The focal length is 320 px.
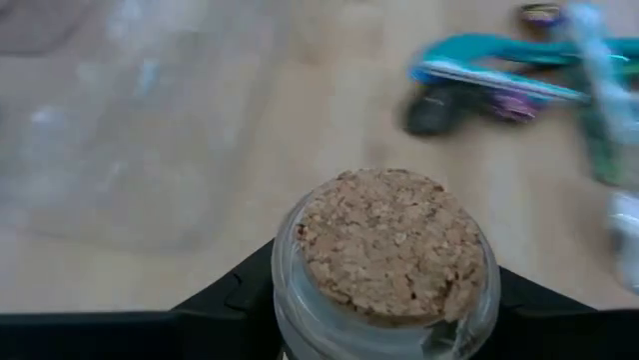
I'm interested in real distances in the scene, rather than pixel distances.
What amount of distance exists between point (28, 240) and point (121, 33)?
0.604ft

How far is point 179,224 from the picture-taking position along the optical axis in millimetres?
184

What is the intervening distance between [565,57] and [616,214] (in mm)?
113

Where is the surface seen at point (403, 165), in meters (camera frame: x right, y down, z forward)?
(0.051, -0.011, 0.202)

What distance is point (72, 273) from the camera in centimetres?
17.0

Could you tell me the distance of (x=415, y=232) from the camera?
6.3 centimetres

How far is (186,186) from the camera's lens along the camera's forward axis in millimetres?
196

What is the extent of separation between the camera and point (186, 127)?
0.720ft

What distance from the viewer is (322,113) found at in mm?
224

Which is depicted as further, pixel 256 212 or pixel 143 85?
pixel 143 85

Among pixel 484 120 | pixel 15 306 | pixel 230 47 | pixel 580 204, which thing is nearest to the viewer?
pixel 15 306

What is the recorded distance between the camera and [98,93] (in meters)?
0.24

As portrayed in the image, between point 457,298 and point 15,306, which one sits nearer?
point 457,298

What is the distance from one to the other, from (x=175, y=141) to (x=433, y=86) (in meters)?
0.18

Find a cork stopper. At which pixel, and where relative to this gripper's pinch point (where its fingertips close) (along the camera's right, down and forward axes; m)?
(392, 243), offset (0.004, -0.007, -0.047)

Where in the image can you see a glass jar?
(384, 262)

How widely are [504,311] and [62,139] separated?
26.6 cm

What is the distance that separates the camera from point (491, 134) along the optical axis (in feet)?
0.70

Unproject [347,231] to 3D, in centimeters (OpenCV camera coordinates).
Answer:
(0.5, 1.0, 6.5)
